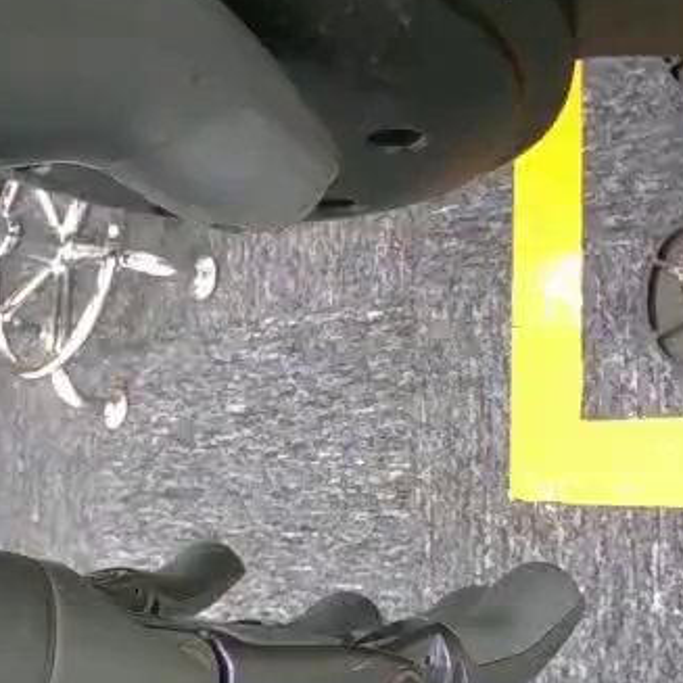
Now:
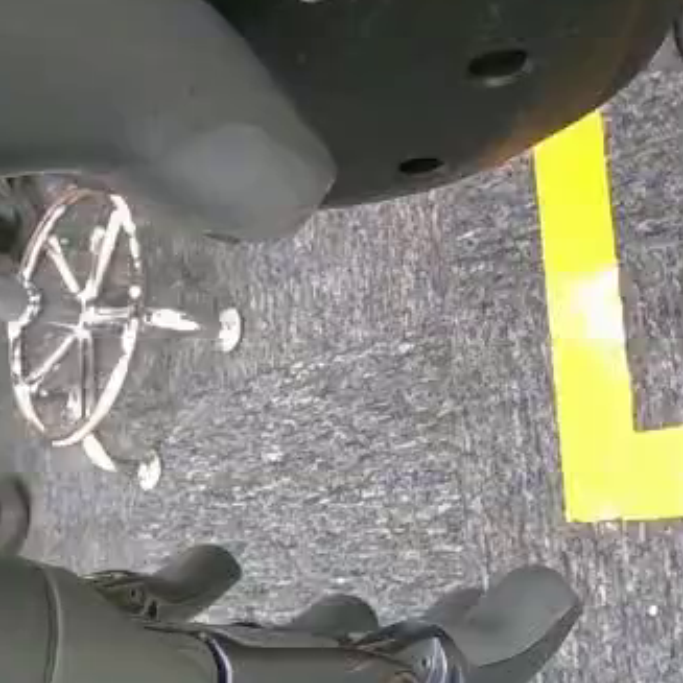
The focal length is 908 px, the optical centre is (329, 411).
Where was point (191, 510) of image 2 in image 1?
[153, 452]
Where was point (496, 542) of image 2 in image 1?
[441, 512]
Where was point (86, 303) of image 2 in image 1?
[65, 238]
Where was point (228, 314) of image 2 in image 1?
[204, 262]
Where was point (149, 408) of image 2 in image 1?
[120, 347]
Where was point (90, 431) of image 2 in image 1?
[60, 365]
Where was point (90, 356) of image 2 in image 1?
[65, 290]
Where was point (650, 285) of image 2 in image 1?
[611, 279]
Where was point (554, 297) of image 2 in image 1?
[519, 281]
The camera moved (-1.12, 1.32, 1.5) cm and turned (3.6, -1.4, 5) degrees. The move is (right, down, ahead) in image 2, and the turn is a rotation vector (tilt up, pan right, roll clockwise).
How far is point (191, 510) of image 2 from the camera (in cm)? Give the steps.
Same point in image 1: (153, 452)
Lens distortion: small
Corrected for the turn = (153, 452) rotated by (-3.6, 1.4, -5) degrees = (182, 523)
Shift in y = 523 − 510 = 13 px
Pixels from centre = 523 − 411 = 112 px
Depth = (focal length × move down − pixels from centre × move ahead) ÷ shift = (908 × 1.32 − 112 × 1.5) ÷ 13 = (1198.56 − 168) ÷ 13 = 1030.56 ÷ 13 = 79.3 cm
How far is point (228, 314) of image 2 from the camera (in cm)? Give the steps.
Same point in image 1: (204, 262)
Lens distortion: small
Corrected for the turn = (204, 262) rotated by (-3.6, 1.4, -5) degrees = (218, 331)
Shift in y = 331 − 314 = 17 px
Pixels from centre = 331 − 411 = -80 px
Depth = (focal length × move down − pixels from centre × move ahead) ÷ shift = (908 × 1.32 − (-80) × 1.5) ÷ 17 = (1198.56 − (-120)) ÷ 17 = 1318.56 ÷ 17 = 77.6 cm
